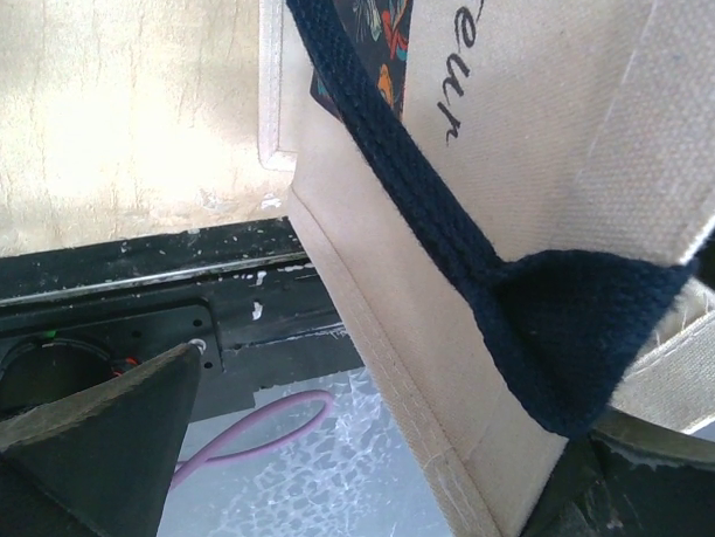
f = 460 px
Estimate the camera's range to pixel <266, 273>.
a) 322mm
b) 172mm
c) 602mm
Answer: a)
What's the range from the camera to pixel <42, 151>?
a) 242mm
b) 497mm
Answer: a)
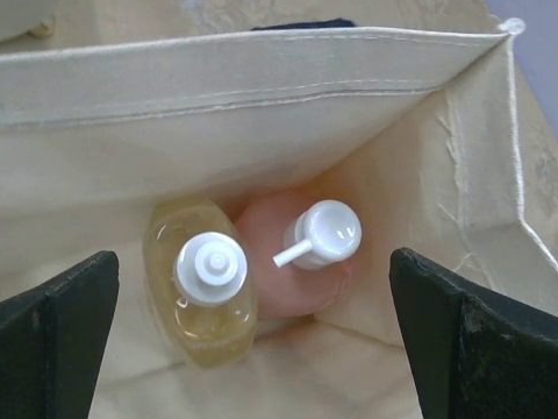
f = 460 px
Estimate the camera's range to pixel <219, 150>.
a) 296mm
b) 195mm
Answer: b)
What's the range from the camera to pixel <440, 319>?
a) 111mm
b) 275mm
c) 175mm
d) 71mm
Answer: a)
